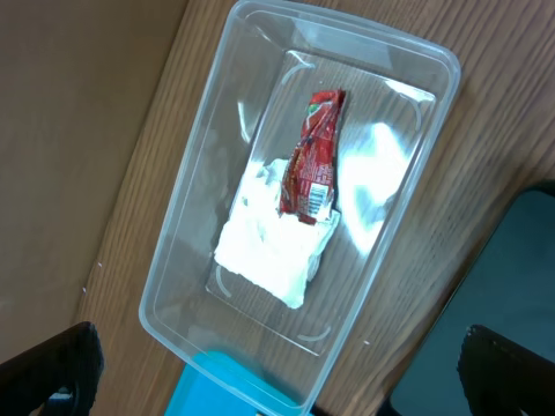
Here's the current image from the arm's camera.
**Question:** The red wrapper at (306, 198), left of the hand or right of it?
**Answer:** Right.

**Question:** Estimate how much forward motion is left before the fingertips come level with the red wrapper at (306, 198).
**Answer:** ~25.6 cm.

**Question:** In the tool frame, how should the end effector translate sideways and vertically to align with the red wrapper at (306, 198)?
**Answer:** 2.5 cm right, 7.0 cm down.

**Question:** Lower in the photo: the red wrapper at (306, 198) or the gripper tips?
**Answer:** The gripper tips.

